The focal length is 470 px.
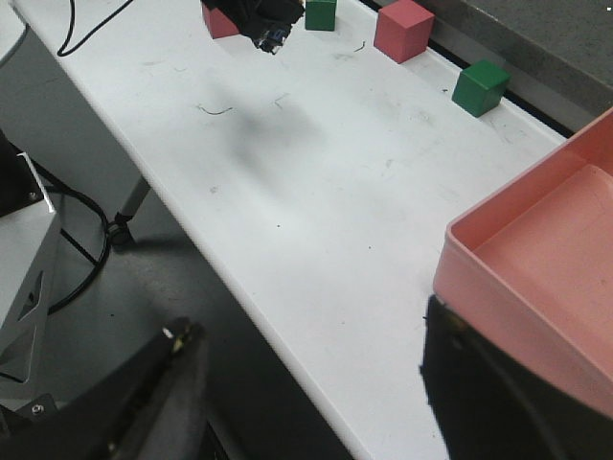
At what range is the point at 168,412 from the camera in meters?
0.091

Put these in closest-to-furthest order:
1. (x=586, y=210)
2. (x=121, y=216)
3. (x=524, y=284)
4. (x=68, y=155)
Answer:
(x=524, y=284), (x=586, y=210), (x=121, y=216), (x=68, y=155)

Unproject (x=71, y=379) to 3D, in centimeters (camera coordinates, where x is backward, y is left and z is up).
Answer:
(-117.6, 57.4, -39.6)

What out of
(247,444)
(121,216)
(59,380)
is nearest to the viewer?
(247,444)

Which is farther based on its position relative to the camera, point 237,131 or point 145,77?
point 145,77

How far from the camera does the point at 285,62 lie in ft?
2.363

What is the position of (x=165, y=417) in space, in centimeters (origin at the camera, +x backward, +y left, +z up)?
(-8.9, 2.6, -3.7)

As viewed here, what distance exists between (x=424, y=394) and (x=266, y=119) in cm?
39.8

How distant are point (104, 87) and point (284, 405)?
2.736ft

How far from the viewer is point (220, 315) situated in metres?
1.286

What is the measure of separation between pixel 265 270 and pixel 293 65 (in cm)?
35.7

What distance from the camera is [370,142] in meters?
0.625

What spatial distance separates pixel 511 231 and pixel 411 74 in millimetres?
299

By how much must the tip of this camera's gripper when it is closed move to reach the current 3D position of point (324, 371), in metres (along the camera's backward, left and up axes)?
(-0.327, -0.016, -0.111)

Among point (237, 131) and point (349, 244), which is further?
point (237, 131)

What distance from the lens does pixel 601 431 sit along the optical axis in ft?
0.213

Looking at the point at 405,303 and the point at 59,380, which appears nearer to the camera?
the point at 405,303

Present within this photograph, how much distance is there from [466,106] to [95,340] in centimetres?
107.2

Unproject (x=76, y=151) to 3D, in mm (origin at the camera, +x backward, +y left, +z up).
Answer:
(-1646, 788, 232)

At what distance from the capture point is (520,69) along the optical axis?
642 mm

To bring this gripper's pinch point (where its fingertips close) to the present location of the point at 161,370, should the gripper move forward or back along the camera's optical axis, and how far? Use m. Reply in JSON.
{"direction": "back", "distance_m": 0.029}

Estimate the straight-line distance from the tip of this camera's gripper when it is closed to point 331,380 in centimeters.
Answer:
34.3

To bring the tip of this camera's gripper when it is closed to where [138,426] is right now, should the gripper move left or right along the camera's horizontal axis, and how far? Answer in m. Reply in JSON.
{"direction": "left", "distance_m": 0.030}

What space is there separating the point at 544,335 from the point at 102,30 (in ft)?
2.428

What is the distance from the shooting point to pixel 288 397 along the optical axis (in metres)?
1.163

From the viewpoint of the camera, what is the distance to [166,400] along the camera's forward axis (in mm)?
90

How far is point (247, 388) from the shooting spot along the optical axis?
1.173 meters
